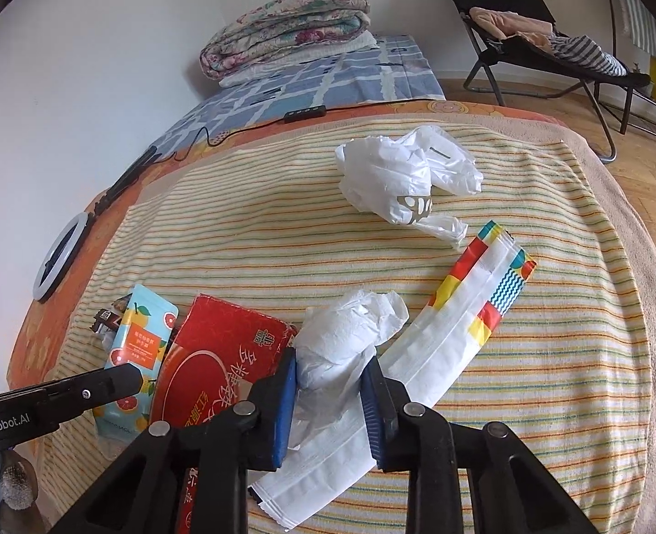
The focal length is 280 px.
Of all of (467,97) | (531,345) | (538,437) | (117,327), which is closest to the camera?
(538,437)

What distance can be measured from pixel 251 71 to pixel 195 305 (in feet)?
3.894

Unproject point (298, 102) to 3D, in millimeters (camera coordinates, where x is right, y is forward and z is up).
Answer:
(-64, 546, 365)

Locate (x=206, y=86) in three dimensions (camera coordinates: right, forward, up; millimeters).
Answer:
(-601, 1106, 910)

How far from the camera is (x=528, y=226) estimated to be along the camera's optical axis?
0.163 m

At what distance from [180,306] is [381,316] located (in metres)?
0.168

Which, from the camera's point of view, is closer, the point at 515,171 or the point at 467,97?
the point at 515,171

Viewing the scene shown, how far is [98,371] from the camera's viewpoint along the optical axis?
0.356 ft

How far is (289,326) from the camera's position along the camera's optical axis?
148mm

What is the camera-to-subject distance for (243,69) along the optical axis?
3.138 ft

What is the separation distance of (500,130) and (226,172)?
319 mm

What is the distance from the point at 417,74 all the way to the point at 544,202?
1.663 feet

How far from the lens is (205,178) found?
0.321 metres

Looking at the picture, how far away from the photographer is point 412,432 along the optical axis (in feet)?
0.221

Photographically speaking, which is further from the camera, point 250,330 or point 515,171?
point 515,171

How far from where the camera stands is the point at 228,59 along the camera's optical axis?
91.0 cm

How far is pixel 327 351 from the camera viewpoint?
0.334ft

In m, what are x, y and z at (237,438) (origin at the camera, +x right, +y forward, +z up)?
(-0.024, 0.063, -0.046)

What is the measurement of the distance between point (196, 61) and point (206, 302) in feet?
4.796

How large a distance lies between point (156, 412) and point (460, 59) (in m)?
1.781

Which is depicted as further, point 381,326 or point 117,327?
point 117,327

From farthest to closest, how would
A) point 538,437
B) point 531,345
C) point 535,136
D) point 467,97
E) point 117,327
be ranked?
point 467,97
point 535,136
point 117,327
point 531,345
point 538,437

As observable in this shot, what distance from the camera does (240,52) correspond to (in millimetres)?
891
